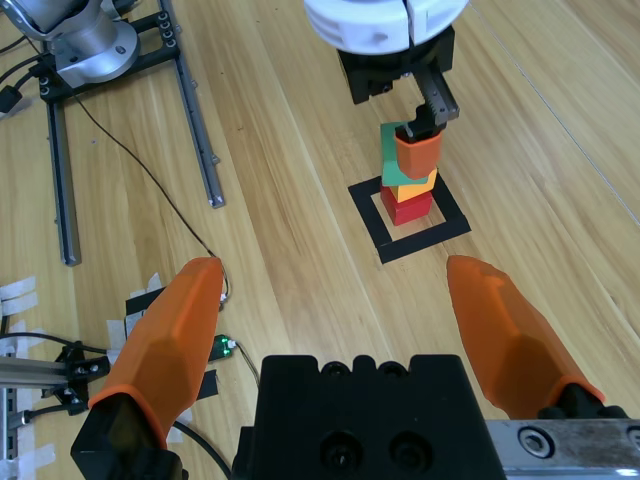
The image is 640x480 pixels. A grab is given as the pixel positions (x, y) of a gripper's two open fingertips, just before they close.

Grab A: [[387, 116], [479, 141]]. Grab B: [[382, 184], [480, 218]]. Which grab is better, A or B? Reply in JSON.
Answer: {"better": "A", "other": "misses"}

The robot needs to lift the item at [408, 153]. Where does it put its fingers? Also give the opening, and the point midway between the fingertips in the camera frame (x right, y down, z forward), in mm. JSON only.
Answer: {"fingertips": [[412, 106], [446, 145]], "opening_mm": 39, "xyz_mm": [73, -83, 263]}

